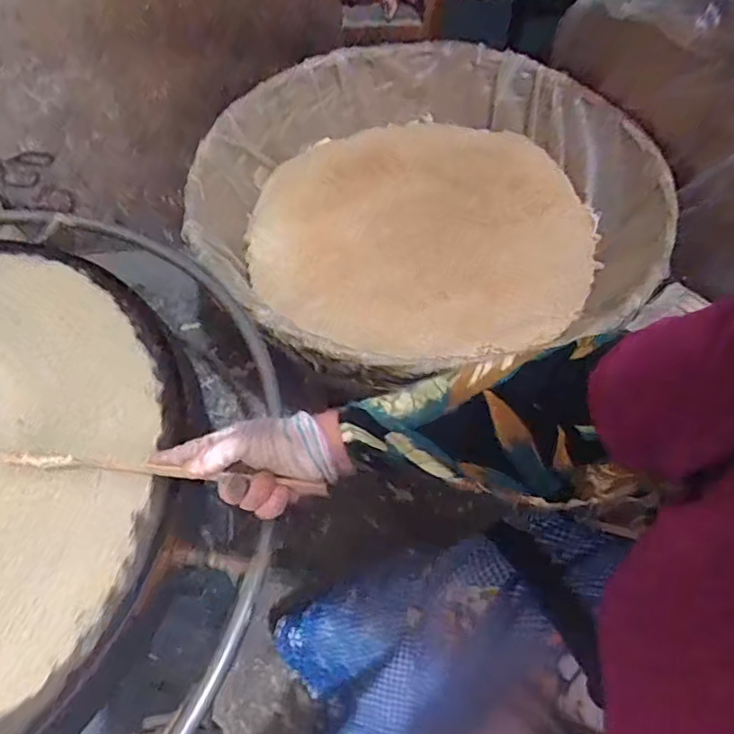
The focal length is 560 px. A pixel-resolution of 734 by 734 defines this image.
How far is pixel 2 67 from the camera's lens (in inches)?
42.12

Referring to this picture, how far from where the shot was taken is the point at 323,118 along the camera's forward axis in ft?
3.69

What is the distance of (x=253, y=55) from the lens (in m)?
1.14

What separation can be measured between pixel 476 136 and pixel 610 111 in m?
0.23

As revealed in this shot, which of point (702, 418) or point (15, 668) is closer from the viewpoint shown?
point (702, 418)

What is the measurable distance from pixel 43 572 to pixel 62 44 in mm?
994

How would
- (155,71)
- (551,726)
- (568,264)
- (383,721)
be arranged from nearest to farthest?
(551,726)
(383,721)
(568,264)
(155,71)

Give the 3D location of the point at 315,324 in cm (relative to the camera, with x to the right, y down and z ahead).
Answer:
(-7.9, -6.5, 85.6)

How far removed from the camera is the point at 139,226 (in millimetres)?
1370

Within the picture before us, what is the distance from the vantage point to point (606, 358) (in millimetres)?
373

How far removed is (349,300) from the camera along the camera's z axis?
0.89 m

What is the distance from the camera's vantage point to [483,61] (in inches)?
39.10

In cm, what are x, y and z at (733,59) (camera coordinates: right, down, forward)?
(41.5, -34.8, 63.6)

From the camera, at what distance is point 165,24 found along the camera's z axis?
1.07m

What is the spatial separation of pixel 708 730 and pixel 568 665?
0.588 ft

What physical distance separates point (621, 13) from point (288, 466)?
74.2cm

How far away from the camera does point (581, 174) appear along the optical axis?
0.97 metres

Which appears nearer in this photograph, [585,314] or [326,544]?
[585,314]

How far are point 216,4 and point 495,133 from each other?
1.835 ft

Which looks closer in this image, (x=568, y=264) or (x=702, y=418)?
(x=702, y=418)

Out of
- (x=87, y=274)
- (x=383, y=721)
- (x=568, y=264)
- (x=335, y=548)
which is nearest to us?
(x=383, y=721)

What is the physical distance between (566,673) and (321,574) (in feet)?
2.18

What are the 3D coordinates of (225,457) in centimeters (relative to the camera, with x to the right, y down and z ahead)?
(-11.9, 7.6, 47.2)
